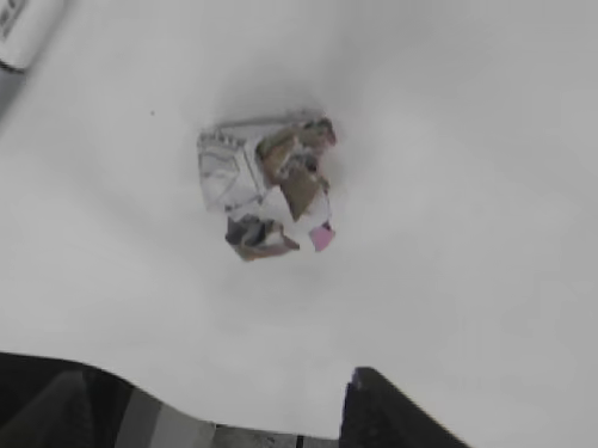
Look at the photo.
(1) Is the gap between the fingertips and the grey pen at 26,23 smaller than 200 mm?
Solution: Yep.
